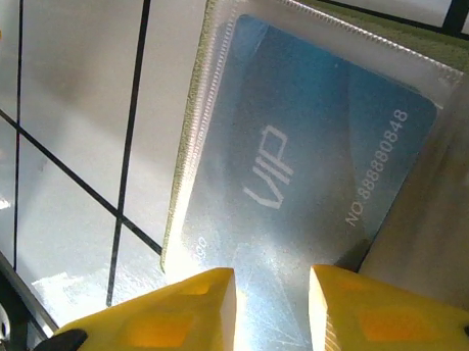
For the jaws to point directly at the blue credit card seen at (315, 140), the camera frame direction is up.
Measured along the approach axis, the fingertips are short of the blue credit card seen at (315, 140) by 1.6 cm.
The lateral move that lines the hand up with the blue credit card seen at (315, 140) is 1.0 cm right.
